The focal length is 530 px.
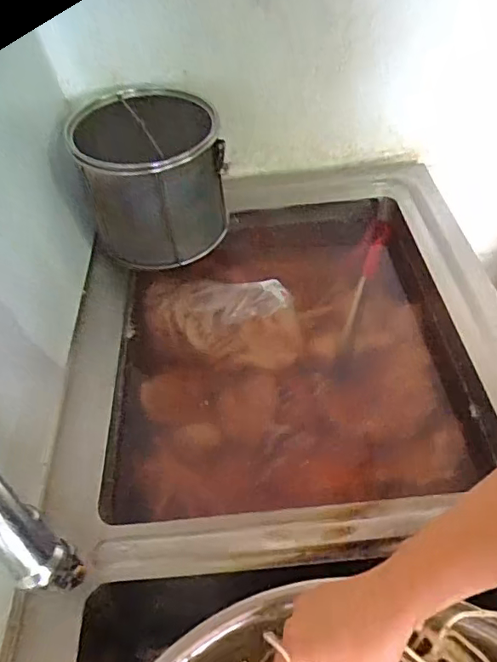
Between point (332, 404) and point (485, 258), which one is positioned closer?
point (332, 404)

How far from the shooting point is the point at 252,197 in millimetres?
838

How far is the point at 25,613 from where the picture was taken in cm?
44.4

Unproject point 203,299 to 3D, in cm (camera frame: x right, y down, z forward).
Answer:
(-6.5, -4.5, 76.4)

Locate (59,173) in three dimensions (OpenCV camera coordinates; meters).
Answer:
(-0.243, -0.204, 0.679)

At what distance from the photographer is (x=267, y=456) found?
0.584m

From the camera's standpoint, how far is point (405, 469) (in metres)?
0.575

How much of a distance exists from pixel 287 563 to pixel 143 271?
47.3cm

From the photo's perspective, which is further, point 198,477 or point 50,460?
point 198,477

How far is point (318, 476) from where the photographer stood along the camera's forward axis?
0.578 meters

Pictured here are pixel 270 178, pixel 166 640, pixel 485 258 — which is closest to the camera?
pixel 166 640

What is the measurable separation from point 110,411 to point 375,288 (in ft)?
1.371

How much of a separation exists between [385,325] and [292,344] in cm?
13.2

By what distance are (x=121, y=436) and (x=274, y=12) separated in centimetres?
64.7

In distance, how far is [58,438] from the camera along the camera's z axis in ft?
1.837

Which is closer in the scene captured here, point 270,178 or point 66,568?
point 66,568

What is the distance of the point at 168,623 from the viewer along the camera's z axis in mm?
592

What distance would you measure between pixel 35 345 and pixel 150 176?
246mm

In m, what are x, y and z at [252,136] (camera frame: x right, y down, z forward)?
(0.006, -0.308, 0.832)

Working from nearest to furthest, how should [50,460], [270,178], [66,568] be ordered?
[66,568]
[50,460]
[270,178]

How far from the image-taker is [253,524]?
481mm

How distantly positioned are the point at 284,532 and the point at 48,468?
0.241m

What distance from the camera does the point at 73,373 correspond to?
0.624 m
